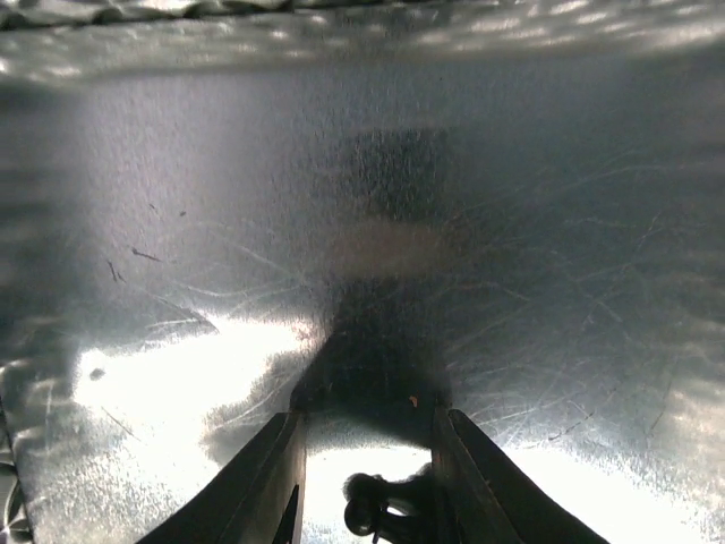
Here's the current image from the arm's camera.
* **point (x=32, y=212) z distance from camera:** 9.1cm
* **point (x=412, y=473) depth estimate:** 10.1cm
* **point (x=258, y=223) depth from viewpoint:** 9.0cm
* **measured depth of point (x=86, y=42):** 8.5cm
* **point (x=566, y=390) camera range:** 9.6cm
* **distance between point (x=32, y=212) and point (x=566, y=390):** 11.9cm
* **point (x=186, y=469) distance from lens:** 10.2cm
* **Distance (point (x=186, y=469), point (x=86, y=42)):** 9.3cm
